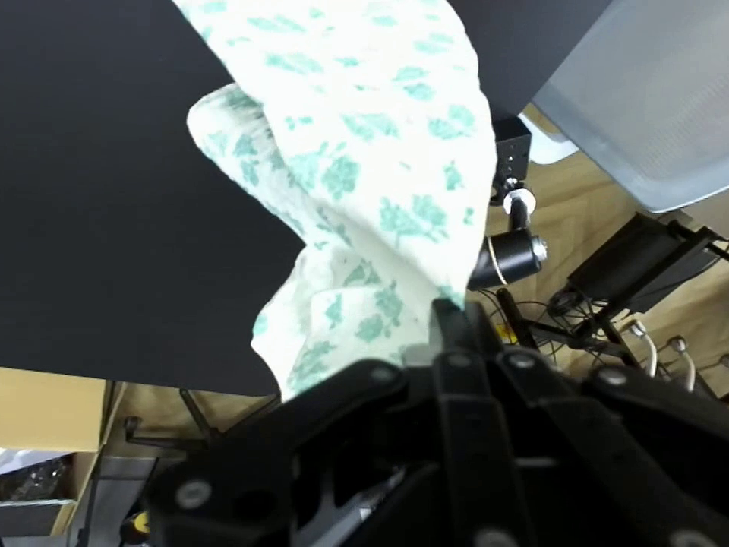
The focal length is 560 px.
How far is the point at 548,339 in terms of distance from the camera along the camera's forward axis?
223.9cm

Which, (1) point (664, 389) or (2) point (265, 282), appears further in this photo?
(2) point (265, 282)

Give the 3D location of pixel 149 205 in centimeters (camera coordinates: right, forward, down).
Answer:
(-23.1, 59.6, -7.3)

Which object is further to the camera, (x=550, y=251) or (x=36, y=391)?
(x=550, y=251)

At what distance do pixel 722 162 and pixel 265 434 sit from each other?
2.465 feet

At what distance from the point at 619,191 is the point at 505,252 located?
5.548 feet

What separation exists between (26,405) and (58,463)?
13.32 inches

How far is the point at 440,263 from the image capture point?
0.162 m

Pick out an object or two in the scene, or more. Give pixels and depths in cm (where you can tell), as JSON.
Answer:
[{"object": "cloth", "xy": [379, 137]}, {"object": "stand", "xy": [512, 257], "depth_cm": 42.9}]

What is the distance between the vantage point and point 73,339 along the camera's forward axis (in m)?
0.718

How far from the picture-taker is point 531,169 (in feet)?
5.737

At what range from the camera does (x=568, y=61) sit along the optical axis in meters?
0.746

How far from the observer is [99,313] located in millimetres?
696

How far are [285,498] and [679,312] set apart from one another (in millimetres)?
2935

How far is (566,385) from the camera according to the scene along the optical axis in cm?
12.1

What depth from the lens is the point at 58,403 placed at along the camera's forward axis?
1.482 m

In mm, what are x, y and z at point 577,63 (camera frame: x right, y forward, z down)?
(281, 740, -277)

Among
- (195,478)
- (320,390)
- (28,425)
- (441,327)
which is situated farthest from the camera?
(28,425)
